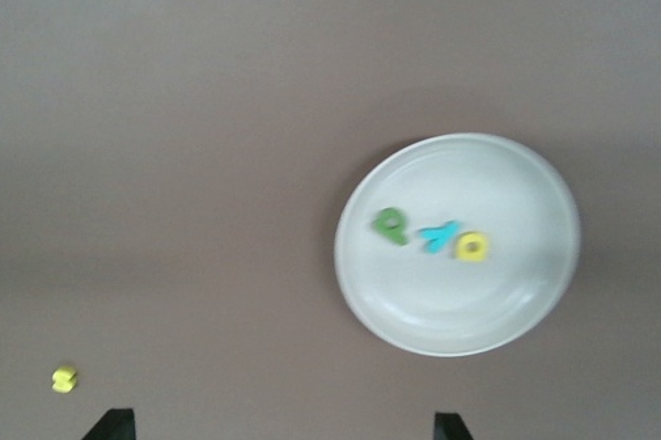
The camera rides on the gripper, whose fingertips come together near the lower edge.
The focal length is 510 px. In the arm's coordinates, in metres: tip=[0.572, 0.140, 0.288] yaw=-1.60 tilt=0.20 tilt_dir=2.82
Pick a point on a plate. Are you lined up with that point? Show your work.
Plate: at (457, 242)
Spot straight below the gripper: (326, 206)
Gap right in the image ≈ 0.114 m
Gap up in the image ≈ -0.031 m
Image right, in the arm's axes = (cos(yaw), sin(yaw)) = (cos(-1.60), sin(-1.60)) = (-0.029, -1.000)
Image up, in the arm's axes = (-sin(yaw), cos(yaw)) = (1.000, -0.029)
Move = gap right × image right + gap up × image up = 0.114 × (-0.029, -1.000) + (-0.031) × (1.000, -0.029) = (-0.034, -0.113) m
Target = tip + move = (0.572, 0.140) + (-0.034, -0.113) = (0.538, 0.027) m
Distance to move = √((-0.034)² + (-0.113)²) = 0.118 m
Lined up (within 0.02 m)? 0.118 ≥ 0.02, so no
